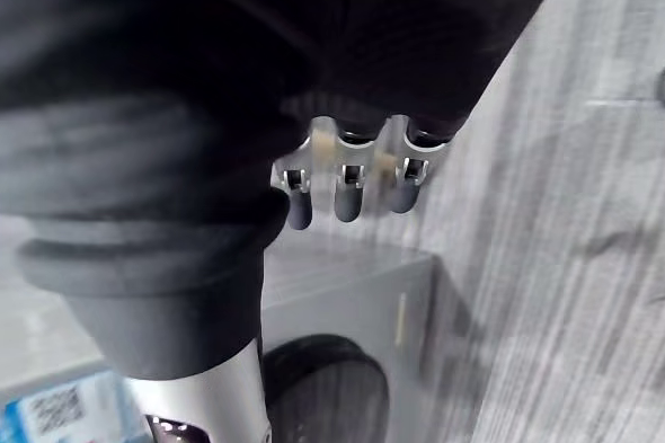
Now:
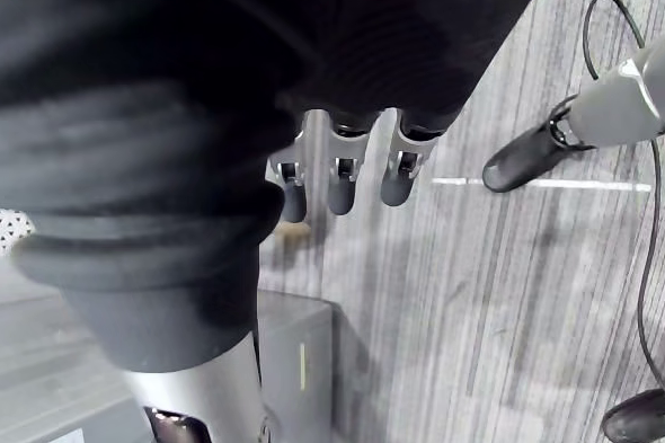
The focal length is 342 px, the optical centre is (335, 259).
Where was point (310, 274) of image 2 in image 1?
[408, 221]
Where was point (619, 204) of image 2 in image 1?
out of view
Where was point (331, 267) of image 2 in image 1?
[436, 213]
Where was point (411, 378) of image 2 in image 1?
[524, 346]
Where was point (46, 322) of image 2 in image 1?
hidden
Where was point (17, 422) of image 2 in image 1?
hidden
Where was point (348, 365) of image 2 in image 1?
[443, 325]
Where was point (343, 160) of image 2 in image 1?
moved
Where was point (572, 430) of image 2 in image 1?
out of view
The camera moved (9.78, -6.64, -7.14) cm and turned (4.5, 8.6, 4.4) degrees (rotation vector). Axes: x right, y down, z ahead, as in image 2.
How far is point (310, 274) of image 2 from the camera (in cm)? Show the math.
In image 1: (408, 221)
Lens distortion: small
With the camera's turn undone = (408, 221) rotated by (-4.5, -8.6, -4.4) degrees = (353, 245)
Shift in x = 353 − 310 = 43 px
Pixels from centre = 353 − 335 = 18 px
Depth = (focal length × move right − pixels from centre × move ahead) / shift = (342 × 9.78 − 18 × (-7.14)) / 43 = (3344.76 − (-128.52)) / 43 = 3473.28 / 43 = 80.8 cm
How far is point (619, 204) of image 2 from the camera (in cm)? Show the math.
In image 1: out of view, so can't triangulate
Depth ≈ 51.8 cm
